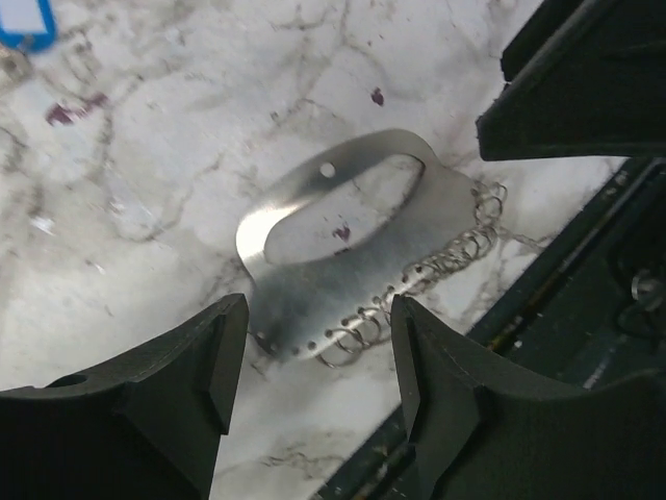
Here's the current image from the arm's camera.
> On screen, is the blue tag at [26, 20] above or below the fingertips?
In the photo, the blue tag at [26, 20] is above the fingertips.
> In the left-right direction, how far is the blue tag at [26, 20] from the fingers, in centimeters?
It comes to 11.9 cm left.
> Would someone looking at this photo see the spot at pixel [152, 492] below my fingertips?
Yes.
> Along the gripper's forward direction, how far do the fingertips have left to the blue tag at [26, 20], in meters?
I'd say 0.097 m.
